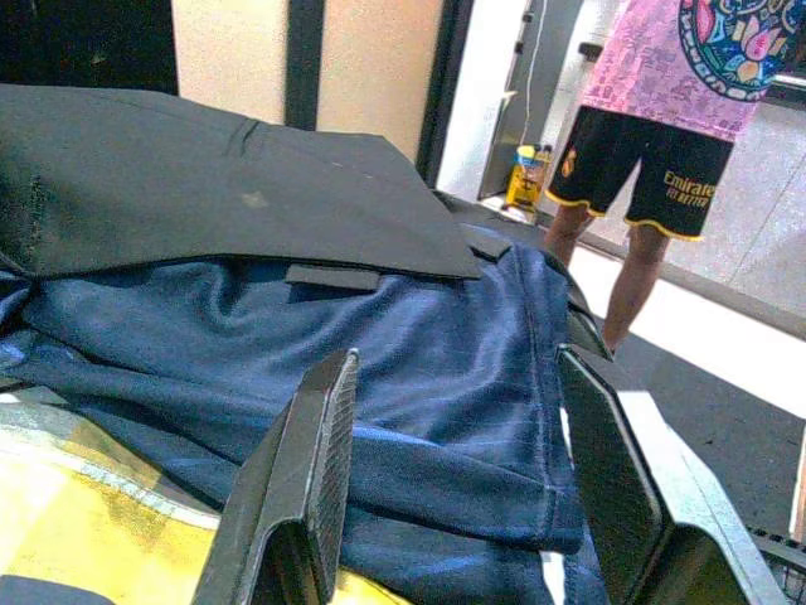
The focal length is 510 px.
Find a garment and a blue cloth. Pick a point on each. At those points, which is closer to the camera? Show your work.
Garment: pixel (684, 163), depth ~ 99.2 cm
Blue cloth: pixel (183, 356), depth ~ 17.0 cm
Comparison: 17.0 < 99.2
Closer to the camera: blue cloth
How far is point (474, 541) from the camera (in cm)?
14.3
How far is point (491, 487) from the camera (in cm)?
15.0
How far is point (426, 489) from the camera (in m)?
0.146
